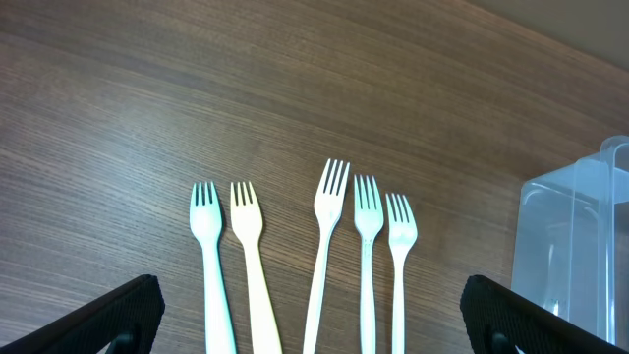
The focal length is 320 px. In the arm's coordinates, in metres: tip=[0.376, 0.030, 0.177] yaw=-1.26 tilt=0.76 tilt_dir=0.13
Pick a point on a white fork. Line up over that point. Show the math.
White fork: pixel (330, 192)
Where the gripper would land: (275, 279)
Gap right in the image: about 0.048 m
Gap up in the image: about 0.079 m
Image right, in the arm's axes = (cos(yaw), sin(yaw)) = (cos(-1.26), sin(-1.26)) = (0.306, -0.952)
Image up, in the arm's axes = (-sin(yaw), cos(yaw)) = (0.952, 0.306)
Move = gap right * image right + gap up * image up = 0.048 * (0.306, -0.952) + 0.079 * (0.952, 0.306) = (0.090, -0.022) m
Goal = tip + move = (0.376, 0.030) + (0.090, -0.022) = (0.466, 0.008) m
Distance to move = sqrt(0.090^2 + (-0.022)^2) = 0.093 m
Lined up to begin with (within 0.02 m)? 0.093 >= 0.02, so no
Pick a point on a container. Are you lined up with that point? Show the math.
Container: pixel (571, 264)
Where the gripper would land: (275, 279)
Gap right in the image: about 0.239 m
Gap up in the image: about 0.014 m
Image right, in the arm's axes = (cos(yaw), sin(yaw)) = (cos(-1.26), sin(-1.26)) = (0.306, -0.952)
Image up, in the arm's axes = (-sin(yaw), cos(yaw)) = (0.952, 0.306)
Move = gap right * image right + gap up * image up = 0.239 * (0.306, -0.952) + 0.014 * (0.952, 0.306) = (0.086, -0.223) m
Goal = tip + move = (0.376, 0.030) + (0.086, -0.223) = (0.462, -0.193) m
Distance to move = sqrt(0.086^2 + (-0.223)^2) = 0.239 m
Lined up (within 0.02 m)? 0.239 >= 0.02, so no
